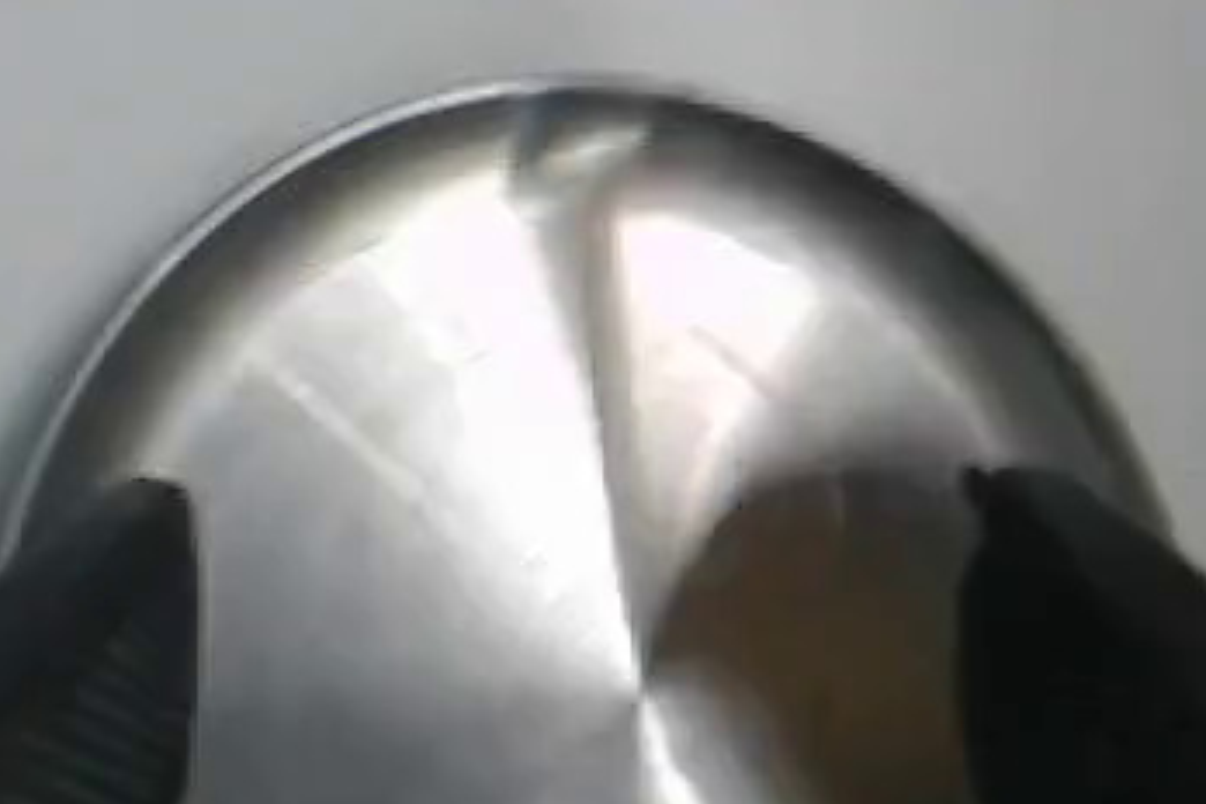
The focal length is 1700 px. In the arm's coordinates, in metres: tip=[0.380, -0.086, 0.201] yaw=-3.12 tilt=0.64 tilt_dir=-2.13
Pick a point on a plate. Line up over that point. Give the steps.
Plate: pixel (511, 358)
Where the gripper would land: (141, 556)
Offset right in the picture: about 0.072 m
Offset up in the picture: about 0.039 m
Picture right, in the arm's axes = (cos(yaw), sin(yaw)) = (cos(-3.12), sin(-3.12)) = (-1.000, -0.022)
Picture up, in the arm's axes = (-sin(yaw), cos(yaw)) = (0.022, -1.000)
Move = offset right * picture right + offset up * picture up = 0.072 * (-1.000, -0.022) + 0.039 * (0.022, -1.000) = (-0.071, -0.041) m
Target = tip + move = (0.380, -0.086) + (-0.071, -0.041) = (0.309, -0.127) m
Distance to move = sqrt((-0.071)^2 + (-0.041)^2) = 0.082 m
Lined up before the move (within 0.02 m)? 0.082 >= 0.02, so no
